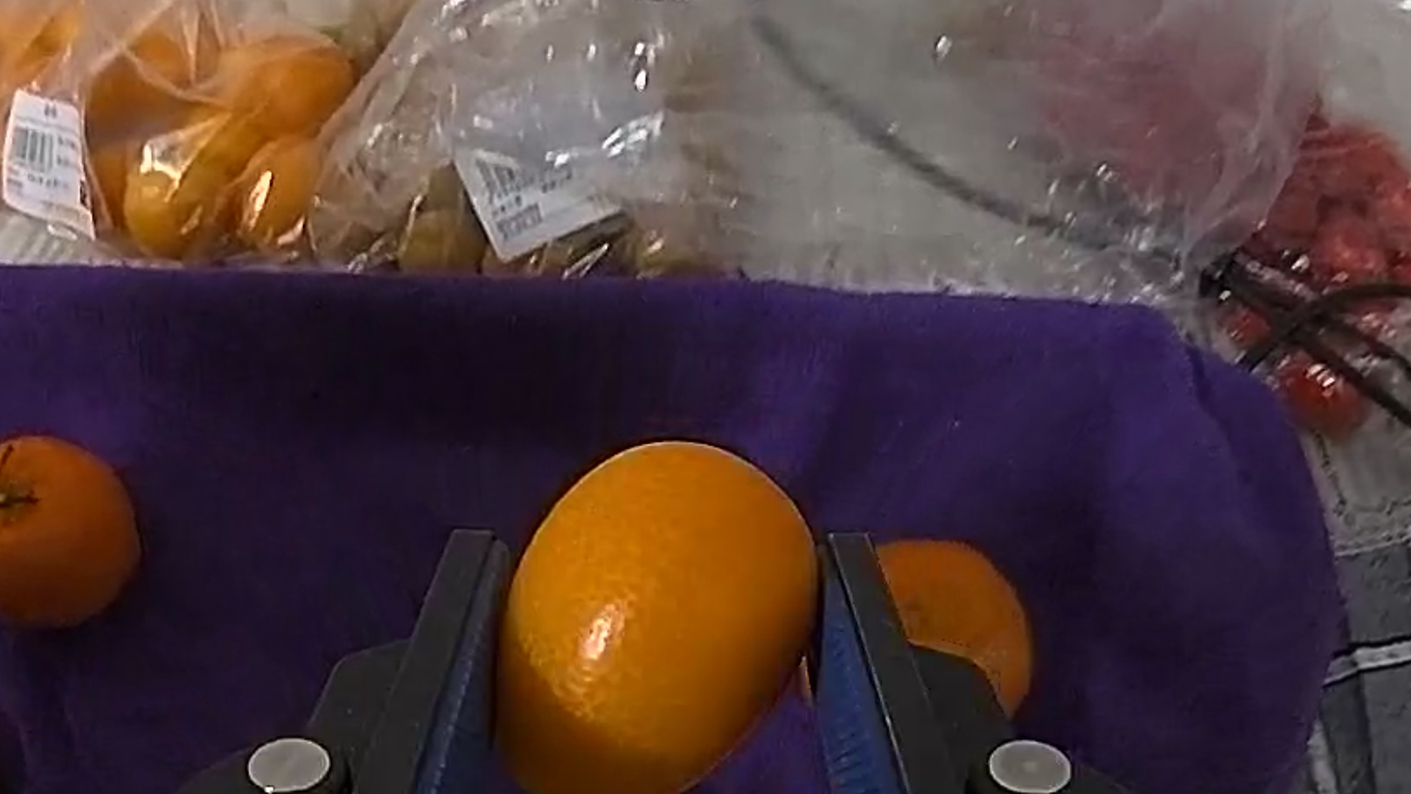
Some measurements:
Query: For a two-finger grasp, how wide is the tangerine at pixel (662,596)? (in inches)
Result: 1.6
